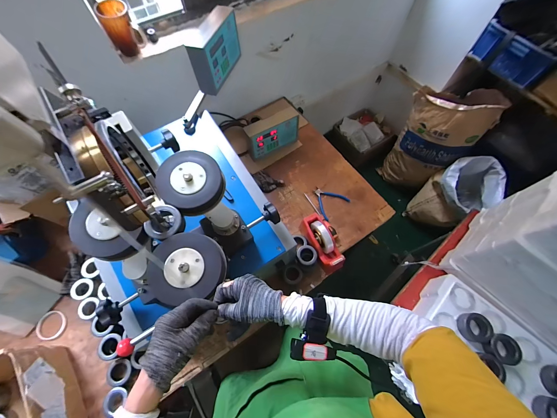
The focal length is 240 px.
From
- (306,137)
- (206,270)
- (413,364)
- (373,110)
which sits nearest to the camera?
(413,364)

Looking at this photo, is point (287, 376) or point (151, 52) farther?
point (151, 52)

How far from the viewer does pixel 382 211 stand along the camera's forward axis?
35.95 inches

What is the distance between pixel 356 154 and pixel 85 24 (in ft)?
4.670

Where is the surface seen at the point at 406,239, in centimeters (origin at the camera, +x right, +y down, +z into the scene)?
(84.7, 20.0, 157.8)

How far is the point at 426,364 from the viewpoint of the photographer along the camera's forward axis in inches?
10.98

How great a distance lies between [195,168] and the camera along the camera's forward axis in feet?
1.642

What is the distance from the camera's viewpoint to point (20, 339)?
757 millimetres

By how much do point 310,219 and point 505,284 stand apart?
1.921 feet

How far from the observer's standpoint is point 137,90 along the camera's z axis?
811mm

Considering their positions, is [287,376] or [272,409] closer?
[272,409]

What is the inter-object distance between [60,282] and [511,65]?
1859mm

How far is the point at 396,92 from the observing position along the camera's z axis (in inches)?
59.91

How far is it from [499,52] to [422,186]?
2.261ft

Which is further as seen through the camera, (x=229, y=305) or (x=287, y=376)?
(x=287, y=376)

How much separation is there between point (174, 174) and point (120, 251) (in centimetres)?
18.2

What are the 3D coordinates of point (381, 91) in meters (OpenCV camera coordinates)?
(0.692, -0.784, 1.594)

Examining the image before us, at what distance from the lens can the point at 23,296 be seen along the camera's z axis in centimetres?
74.0

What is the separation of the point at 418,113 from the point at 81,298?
1647mm

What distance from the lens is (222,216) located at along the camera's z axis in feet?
1.882

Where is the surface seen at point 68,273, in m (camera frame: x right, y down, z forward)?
(-0.717, 0.218, 0.812)

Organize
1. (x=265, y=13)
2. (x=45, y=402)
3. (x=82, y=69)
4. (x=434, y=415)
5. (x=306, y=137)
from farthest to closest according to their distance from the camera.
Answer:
(x=306, y=137) → (x=265, y=13) → (x=82, y=69) → (x=45, y=402) → (x=434, y=415)

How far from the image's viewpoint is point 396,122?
1.572 meters
